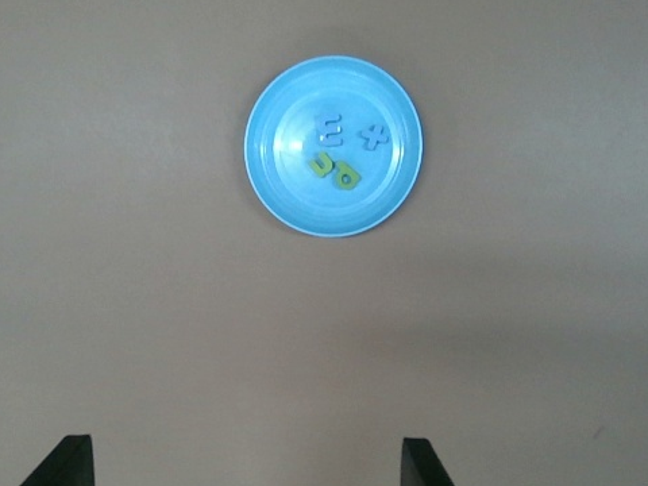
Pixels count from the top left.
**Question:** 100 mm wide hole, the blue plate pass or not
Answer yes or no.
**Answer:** No

